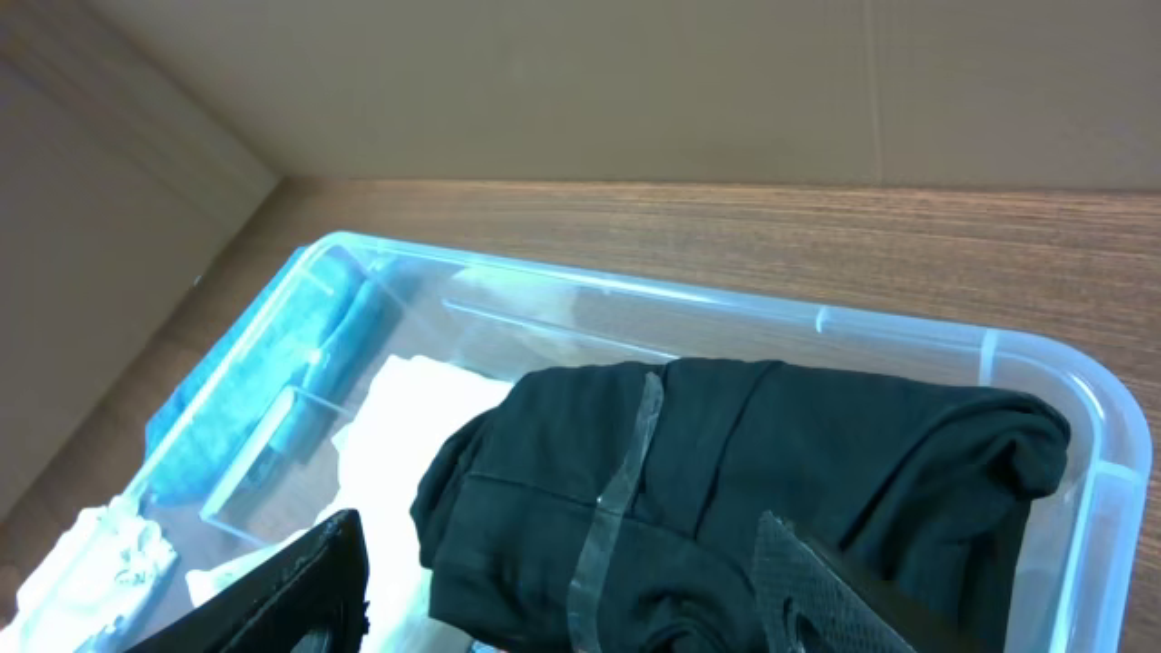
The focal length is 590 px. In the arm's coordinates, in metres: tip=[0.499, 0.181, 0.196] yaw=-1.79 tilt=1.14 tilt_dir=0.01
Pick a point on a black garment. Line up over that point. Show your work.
Black garment: pixel (904, 463)
Spot straight below the gripper: (717, 633)
Error right in the picture ≈ 0.056 m
Error up in the picture ≈ 0.031 m
Picture right, in the arm's axes = (cos(yaw), sin(yaw)) = (cos(-1.79), sin(-1.79)) = (-0.217, -0.976)
Picture up, in the arm's axes = (-sin(yaw), cos(yaw)) = (0.976, -0.217)
Move = error right × picture right + error up × picture up = 0.056 × (-0.217, -0.976) + 0.031 × (0.976, -0.217) = (0.018, -0.061) m
New position = tip + move = (0.499, 0.181) + (0.018, -0.061) = (0.517, 0.120) m
Distance to move = √(0.018² + (-0.061)²) = 0.064 m
Lined up to begin with (within 0.02 m)? 0.064 ≥ 0.02, so no
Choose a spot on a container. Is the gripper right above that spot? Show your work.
Container: pixel (501, 316)
Spot straight below the gripper: (717, 633)
Error right in the picture ≈ -0.099 m
Error up in the picture ≈ 0.161 m
Picture right, in the arm's axes = (cos(yaw), sin(yaw)) = (cos(-1.79), sin(-1.79)) = (-0.217, -0.976)
Picture up, in the arm's axes = (-sin(yaw), cos(yaw)) = (0.976, -0.217)
Move = error right × picture right + error up × picture up = -0.099 × (-0.217, -0.976) + 0.161 × (0.976, -0.217) = (0.179, 0.062) m
New position = tip + move = (0.499, 0.181) + (0.179, 0.062) = (0.678, 0.243) m
Distance to move = √(0.179² + 0.062²) = 0.189 m
Lined up (within 0.02 m)? 0.189 ≥ 0.02, so no
